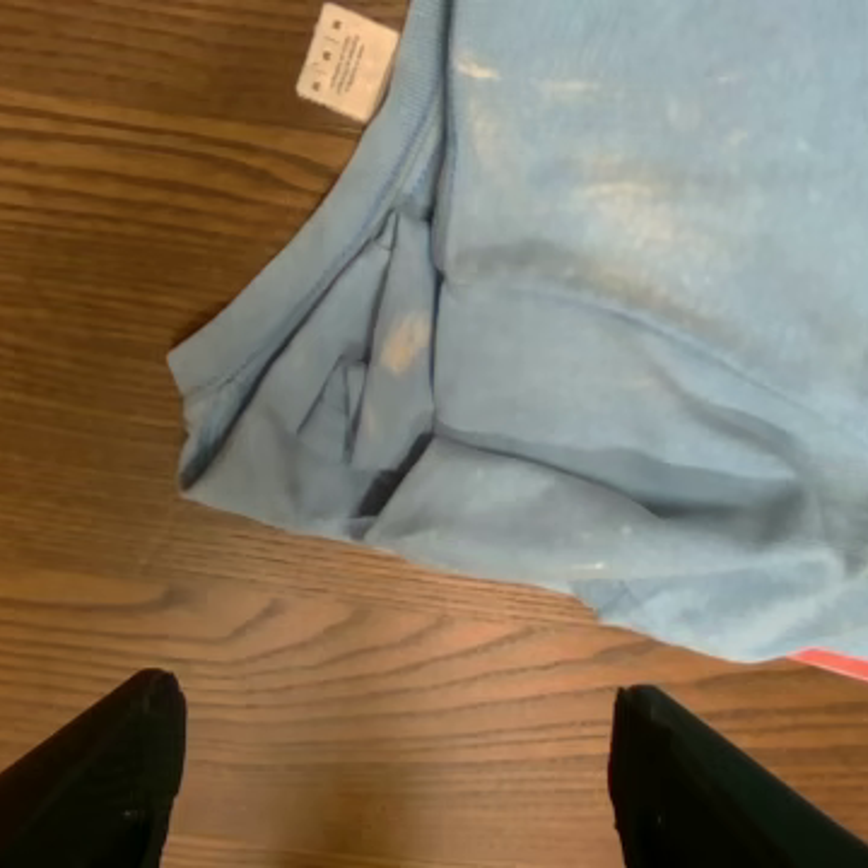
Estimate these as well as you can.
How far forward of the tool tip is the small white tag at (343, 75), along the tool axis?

Projected onto the approach axis, the distance from the fingertips to the small white tag at (343, 75) comes to 18.1 centimetres.

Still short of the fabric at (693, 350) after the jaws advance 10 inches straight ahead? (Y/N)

N

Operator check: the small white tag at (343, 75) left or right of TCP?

Compared with the jaws, the small white tag at (343, 75) is off to the left.

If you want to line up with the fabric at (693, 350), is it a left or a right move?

With the gripper as reference, the fabric at (693, 350) sits to the right.

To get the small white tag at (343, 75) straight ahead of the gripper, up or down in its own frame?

In the tool frame, the vertical direction toward the small white tag at (343, 75) is up.

